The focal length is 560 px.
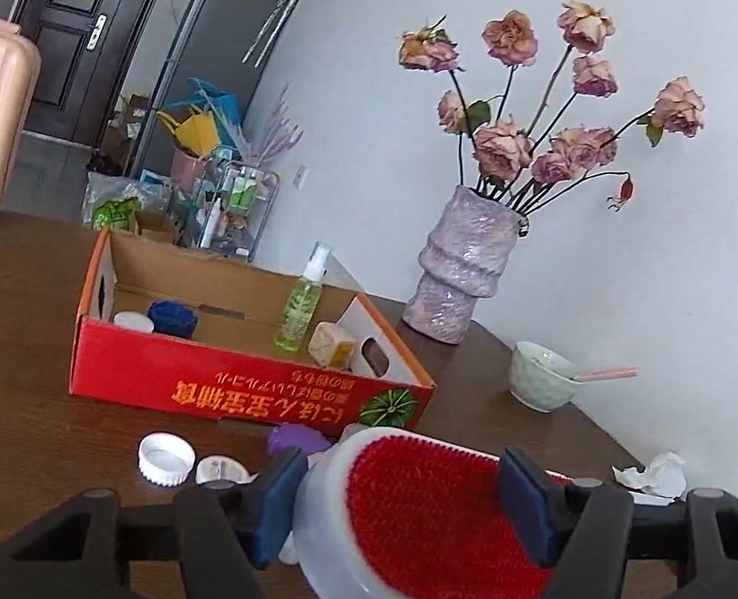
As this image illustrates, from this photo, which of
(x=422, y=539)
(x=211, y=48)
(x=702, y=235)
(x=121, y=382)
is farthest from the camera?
(x=211, y=48)

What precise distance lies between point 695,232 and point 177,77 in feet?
9.434

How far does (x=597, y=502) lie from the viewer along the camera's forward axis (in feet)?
0.301

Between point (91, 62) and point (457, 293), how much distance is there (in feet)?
14.627

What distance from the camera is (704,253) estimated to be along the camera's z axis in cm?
72.1

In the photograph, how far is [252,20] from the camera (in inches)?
112.95

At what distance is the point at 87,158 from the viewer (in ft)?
12.957

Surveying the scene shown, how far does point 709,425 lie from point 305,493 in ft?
2.444

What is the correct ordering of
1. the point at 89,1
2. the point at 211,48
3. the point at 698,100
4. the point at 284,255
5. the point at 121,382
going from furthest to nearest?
the point at 89,1 > the point at 211,48 > the point at 284,255 > the point at 698,100 > the point at 121,382

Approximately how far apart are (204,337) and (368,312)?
20.1 centimetres

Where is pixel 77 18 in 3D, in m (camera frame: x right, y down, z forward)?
(-2.460, -2.351, 3.750)

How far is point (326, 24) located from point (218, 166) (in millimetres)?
838

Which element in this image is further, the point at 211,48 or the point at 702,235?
the point at 211,48

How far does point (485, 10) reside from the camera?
4.378ft

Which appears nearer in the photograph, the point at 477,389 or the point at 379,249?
the point at 477,389

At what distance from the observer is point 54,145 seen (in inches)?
157.81

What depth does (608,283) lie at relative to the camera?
2.847 ft

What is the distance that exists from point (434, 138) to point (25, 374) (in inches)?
48.38

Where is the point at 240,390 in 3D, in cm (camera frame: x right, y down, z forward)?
(-10.7, 7.4, 44.9)

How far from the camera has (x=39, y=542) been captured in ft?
0.244

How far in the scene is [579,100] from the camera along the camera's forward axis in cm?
99.6

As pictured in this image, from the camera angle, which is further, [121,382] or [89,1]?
[89,1]

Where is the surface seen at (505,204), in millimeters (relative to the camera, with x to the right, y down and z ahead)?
(209, -149, 835)
